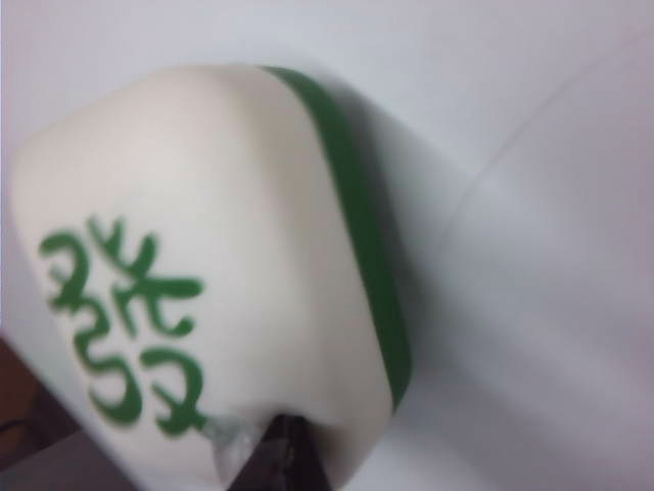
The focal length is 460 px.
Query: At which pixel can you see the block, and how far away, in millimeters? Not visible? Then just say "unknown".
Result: 215,247, 93 mm
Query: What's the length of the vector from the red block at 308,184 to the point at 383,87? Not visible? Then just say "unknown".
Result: unknown
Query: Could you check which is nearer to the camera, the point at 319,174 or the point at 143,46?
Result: Checking the point at 319,174 against the point at 143,46, the one with less depth is the point at 319,174.
